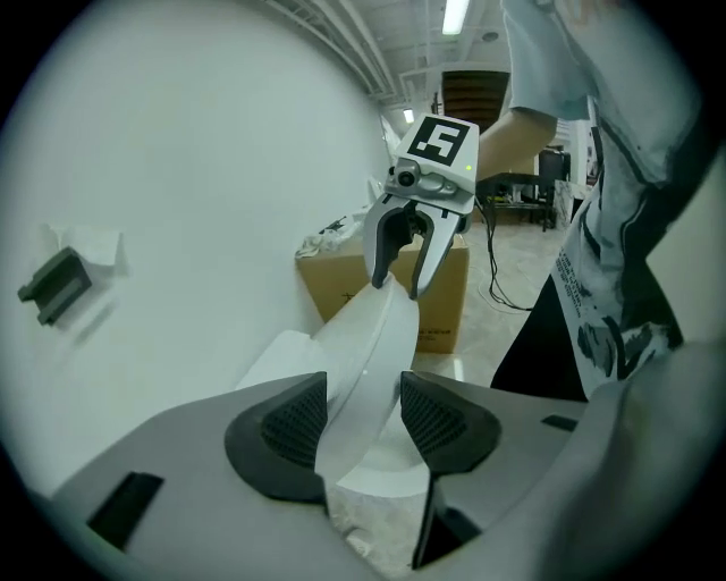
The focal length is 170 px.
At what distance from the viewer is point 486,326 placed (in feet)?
3.262

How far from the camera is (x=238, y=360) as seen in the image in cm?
54.7

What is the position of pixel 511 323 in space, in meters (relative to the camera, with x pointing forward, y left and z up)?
(0.948, -0.994, -0.232)

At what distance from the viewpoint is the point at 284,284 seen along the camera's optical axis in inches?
31.08

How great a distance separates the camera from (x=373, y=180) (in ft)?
6.227

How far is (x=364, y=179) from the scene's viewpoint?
5.905 feet

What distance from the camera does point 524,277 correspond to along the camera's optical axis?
4.103ft

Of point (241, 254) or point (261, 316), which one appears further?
point (261, 316)

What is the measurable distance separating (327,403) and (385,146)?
4.078m

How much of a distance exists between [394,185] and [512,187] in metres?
3.318

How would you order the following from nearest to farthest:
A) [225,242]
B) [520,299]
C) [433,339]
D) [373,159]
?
1. [225,242]
2. [433,339]
3. [520,299]
4. [373,159]

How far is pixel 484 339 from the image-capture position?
0.921 metres

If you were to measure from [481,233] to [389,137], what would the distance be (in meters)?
3.050

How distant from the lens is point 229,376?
50.1cm

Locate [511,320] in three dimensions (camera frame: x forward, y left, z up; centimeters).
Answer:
(96.8, -101.3, -21.3)

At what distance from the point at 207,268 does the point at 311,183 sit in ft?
2.646

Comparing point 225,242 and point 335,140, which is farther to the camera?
point 335,140

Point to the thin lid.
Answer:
[373,339]
